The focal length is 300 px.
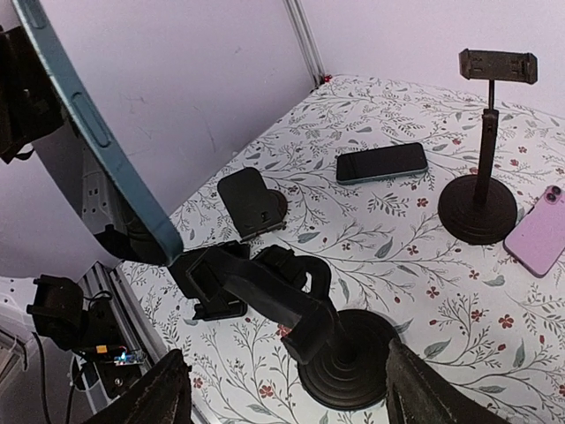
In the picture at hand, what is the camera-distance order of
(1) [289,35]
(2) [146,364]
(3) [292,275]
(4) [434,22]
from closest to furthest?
(3) [292,275]
(2) [146,364]
(4) [434,22]
(1) [289,35]

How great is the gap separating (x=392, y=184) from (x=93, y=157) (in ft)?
1.38

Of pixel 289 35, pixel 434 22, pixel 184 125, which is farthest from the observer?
pixel 289 35

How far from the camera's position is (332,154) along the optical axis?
1.720 feet

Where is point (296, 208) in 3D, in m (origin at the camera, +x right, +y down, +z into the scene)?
(0.020, -0.003, 0.466)

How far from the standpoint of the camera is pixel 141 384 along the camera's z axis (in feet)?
0.22

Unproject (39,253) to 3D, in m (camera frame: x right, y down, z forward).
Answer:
(-0.492, 0.089, 0.464)

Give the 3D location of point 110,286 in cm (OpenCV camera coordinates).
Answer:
(-33.3, 14.8, 50.3)

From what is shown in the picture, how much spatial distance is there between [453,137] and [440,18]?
245 mm

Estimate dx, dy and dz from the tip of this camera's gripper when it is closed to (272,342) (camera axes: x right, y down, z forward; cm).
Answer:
(-1.4, 10.3, 23.7)

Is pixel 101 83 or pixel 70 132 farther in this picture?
pixel 101 83

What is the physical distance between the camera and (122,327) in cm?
40.9

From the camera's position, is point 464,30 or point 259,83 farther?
point 259,83

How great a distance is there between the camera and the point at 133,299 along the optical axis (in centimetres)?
45.2

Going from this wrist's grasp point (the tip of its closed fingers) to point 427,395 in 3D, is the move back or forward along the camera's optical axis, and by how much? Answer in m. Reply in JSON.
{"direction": "back", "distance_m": 0.031}

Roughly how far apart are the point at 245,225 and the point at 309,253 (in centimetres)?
10.8

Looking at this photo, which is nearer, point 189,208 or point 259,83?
point 189,208

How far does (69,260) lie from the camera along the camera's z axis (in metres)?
0.52

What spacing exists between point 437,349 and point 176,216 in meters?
0.49

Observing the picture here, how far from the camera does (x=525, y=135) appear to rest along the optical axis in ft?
1.27

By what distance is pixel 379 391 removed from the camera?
0.24m

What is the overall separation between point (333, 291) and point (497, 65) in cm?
30.1

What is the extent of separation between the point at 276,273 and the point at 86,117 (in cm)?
10.2

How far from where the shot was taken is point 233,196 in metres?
0.43

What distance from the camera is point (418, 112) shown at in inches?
20.58

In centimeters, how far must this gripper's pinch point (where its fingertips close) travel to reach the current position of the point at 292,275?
5.0

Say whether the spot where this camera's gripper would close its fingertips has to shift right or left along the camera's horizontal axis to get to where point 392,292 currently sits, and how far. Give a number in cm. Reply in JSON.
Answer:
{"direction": "right", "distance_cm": 12.3}
